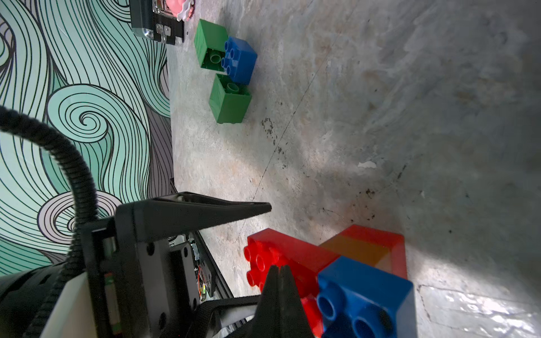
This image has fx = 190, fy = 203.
Compared with the blue brick near [365, 292], does the orange-and-red brick near [365, 248] need the focus ring turned more toward infinity?
a) yes b) no
=> a
Sweeping sideways from the photo's centre, which direction gets you to the orange-and-red brick near [365, 248] before you hit the edge, right or left?
a) right b) left
=> a
